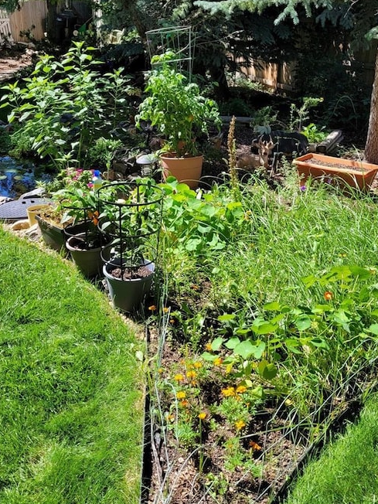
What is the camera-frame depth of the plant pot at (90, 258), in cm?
320.9
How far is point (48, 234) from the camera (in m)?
3.51
